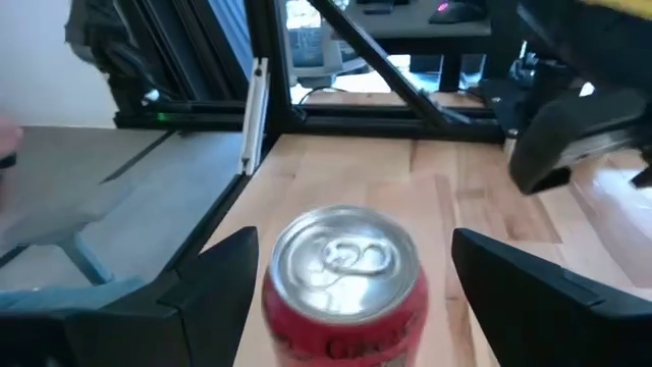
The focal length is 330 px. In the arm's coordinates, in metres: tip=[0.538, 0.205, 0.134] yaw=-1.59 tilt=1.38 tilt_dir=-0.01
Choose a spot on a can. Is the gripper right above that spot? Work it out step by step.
Can: pixel (344, 284)
Going straight down, the gripper lands at: (364, 266)
Error right in the image ≈ -0.007 m
Error up in the image ≈ -0.007 m
Image right, in the arm's axes = (cos(yaw), sin(yaw)) = (cos(-1.59), sin(-1.59)) = (-0.019, -1.000)
Image up, in the arm's axes = (-sin(yaw), cos(yaw)) = (1.000, -0.019)
Move = error right * image right + error up * image up = -0.007 * (-0.019, -1.000) + (-0.007) * (1.000, -0.019) = (-0.007, 0.007) m
Goal = tip + move = (0.538, 0.205) + (-0.007, 0.007) = (0.531, 0.212) m
Distance to move = sqrt((-0.007)^2 + 0.007^2) = 0.010 m
Lined up (within 0.02 m)? 0.010 < 0.02, so yes
